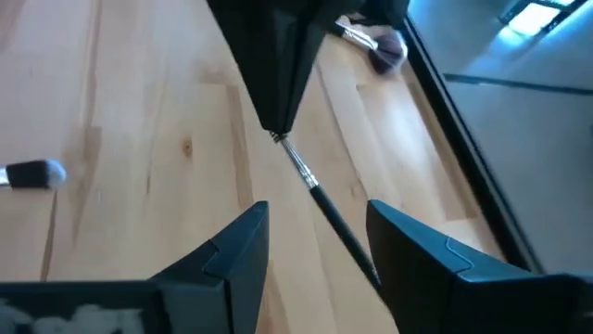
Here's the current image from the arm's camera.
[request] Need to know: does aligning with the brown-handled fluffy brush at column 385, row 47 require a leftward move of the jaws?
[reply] no
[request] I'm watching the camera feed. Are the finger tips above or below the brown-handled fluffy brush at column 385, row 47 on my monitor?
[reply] below
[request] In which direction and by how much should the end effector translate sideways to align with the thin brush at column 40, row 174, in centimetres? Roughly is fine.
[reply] left by 17
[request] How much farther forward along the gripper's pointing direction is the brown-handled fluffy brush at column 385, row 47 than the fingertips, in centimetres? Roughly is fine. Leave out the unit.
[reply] 30
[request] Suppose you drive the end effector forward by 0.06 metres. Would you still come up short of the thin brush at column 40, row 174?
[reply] yes
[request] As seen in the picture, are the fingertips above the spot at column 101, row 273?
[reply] yes
